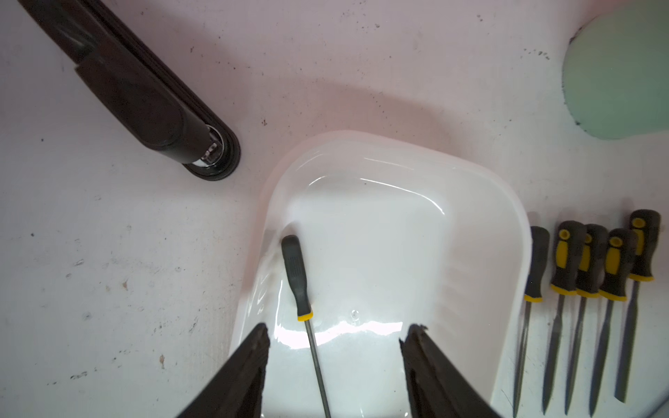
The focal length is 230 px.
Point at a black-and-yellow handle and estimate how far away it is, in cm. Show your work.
Position in the image: (291, 250)
Edges: (288, 235), (306, 320)
Size in pixels = √((306 - 288)² + (320 - 235)²) = 87 px
Actual size ≈ 6.4 cm
Distance from the camera = focal length · actual size / size in pixels = 230 · 6.4 / 87 = 16.9 cm
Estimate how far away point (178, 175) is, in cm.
18.0
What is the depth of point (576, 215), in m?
0.219
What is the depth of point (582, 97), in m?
0.200
